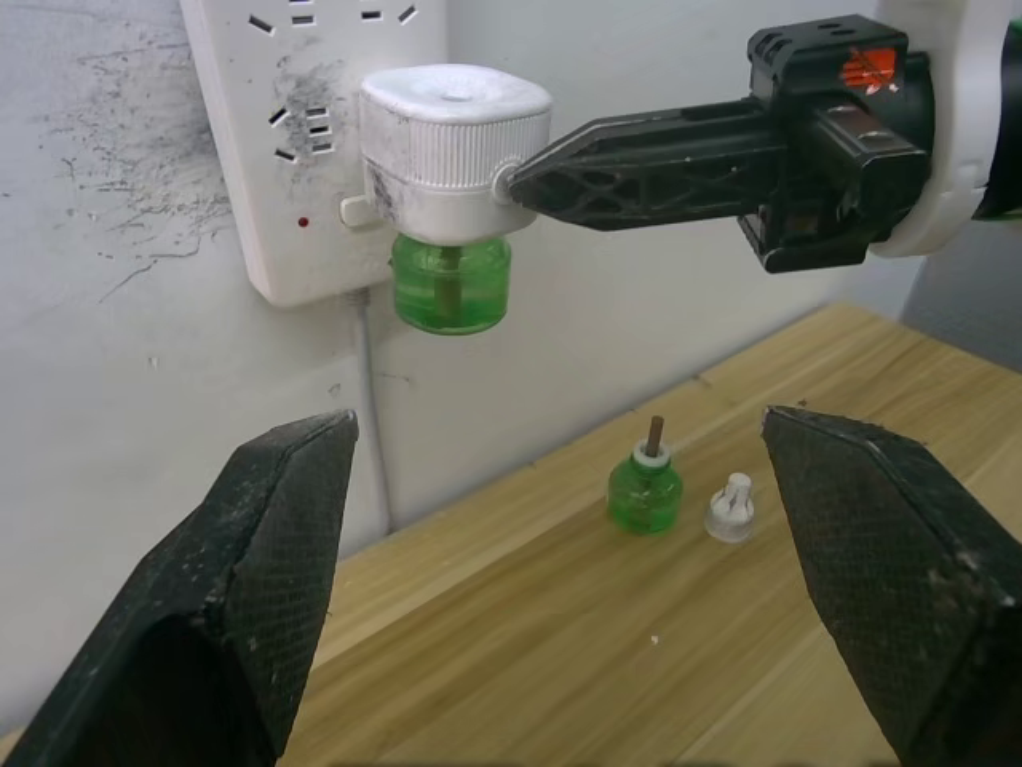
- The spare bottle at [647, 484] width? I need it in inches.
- Maybe 1.6 inches.
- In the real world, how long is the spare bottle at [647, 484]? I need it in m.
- Probably 0.060 meters.
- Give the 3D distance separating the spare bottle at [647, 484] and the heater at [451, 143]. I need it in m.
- It comes to 0.253 meters.
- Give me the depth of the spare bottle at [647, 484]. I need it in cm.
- Around 36.9 centimeters.
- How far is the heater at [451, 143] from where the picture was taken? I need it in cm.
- About 17.6 centimeters.
